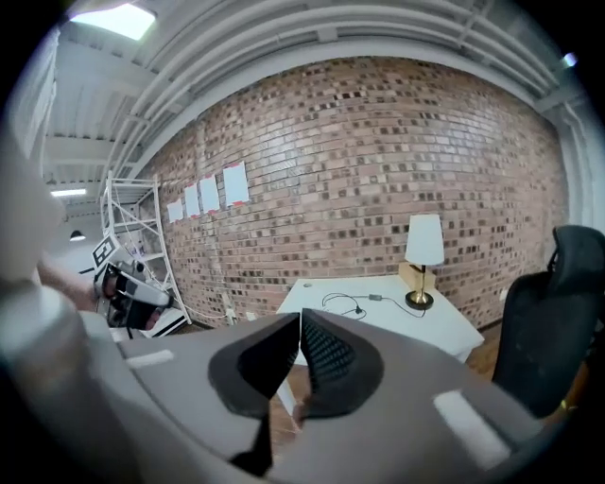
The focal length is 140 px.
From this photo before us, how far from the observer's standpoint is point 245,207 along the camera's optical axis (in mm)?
993

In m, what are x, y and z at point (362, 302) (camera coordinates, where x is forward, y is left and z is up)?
(0.609, -0.290, -0.295)

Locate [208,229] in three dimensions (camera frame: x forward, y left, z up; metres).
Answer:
(1.128, 0.807, 0.096)

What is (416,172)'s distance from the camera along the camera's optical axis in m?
0.671

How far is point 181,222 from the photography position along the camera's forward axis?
1225mm

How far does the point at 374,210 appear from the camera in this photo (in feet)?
2.563

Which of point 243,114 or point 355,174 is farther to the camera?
point 243,114

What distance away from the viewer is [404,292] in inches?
23.86

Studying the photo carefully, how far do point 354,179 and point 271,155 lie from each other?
22.05 inches

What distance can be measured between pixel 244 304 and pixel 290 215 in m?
0.898

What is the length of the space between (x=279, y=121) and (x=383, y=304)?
125.3 cm

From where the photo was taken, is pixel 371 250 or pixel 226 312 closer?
pixel 371 250

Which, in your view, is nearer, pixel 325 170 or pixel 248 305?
pixel 325 170

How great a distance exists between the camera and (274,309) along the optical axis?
1.089 meters

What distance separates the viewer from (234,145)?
92.7 cm

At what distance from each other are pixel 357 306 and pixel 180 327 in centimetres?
217.8

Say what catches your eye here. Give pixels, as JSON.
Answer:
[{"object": "ceiling strip light", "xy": [99, 19]}]

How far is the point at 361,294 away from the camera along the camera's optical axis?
2.232ft
